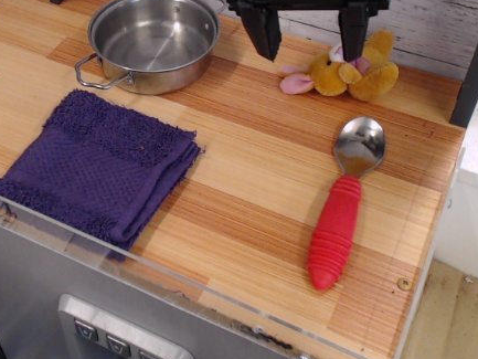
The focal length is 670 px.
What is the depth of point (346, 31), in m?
0.411
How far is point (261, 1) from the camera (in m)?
0.422
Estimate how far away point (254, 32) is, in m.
0.436
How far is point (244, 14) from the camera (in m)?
0.427
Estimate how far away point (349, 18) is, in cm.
40.3
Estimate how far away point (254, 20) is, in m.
0.428
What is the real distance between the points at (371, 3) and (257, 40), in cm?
7.7
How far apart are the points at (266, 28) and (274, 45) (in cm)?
2.4
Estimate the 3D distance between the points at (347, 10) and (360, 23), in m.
0.013
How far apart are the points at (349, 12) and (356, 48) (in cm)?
3.0
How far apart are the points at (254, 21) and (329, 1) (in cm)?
4.8
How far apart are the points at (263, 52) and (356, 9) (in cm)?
7.5
